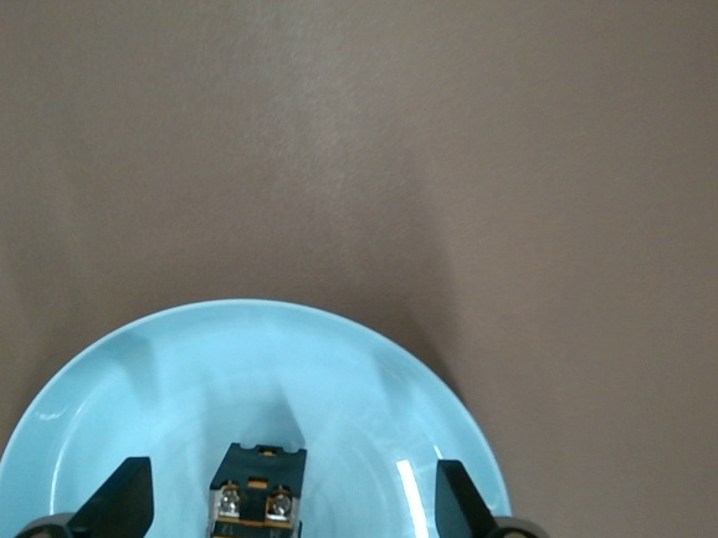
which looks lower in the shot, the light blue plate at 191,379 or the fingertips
the fingertips

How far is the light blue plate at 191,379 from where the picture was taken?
178 mm

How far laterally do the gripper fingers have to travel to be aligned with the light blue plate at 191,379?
left 39 mm

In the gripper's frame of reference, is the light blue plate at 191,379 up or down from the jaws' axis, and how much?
up 33 mm

